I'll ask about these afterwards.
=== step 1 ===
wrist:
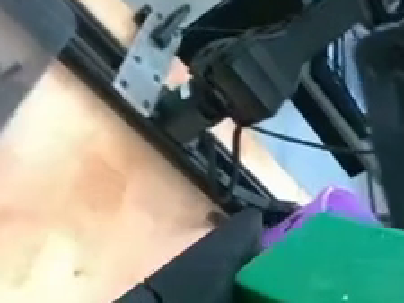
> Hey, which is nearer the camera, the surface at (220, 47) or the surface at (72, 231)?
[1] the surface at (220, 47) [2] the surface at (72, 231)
2
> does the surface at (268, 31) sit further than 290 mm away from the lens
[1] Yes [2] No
1
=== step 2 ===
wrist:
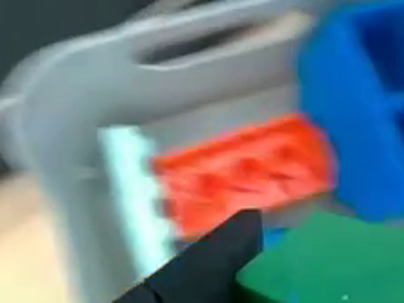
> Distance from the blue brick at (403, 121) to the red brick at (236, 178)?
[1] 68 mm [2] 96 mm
1
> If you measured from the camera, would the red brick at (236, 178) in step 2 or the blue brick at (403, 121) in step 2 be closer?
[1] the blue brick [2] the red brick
1
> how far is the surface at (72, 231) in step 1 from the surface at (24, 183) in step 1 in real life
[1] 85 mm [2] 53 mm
2
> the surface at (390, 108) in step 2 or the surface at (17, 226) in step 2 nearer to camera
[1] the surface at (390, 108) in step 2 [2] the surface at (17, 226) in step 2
1
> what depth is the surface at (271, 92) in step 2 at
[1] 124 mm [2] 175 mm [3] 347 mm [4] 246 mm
4
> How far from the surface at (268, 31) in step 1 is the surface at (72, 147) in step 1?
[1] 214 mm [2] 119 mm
1
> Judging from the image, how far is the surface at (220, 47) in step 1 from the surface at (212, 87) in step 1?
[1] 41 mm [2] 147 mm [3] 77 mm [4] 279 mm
1
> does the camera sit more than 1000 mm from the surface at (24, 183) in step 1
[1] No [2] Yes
1
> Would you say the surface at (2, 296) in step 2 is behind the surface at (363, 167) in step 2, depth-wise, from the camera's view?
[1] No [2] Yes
2
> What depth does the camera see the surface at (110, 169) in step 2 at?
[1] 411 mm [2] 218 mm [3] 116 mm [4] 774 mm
2
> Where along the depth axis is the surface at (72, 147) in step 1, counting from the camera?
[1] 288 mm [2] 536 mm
2
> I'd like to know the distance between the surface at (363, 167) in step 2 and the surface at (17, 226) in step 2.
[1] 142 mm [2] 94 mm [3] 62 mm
1
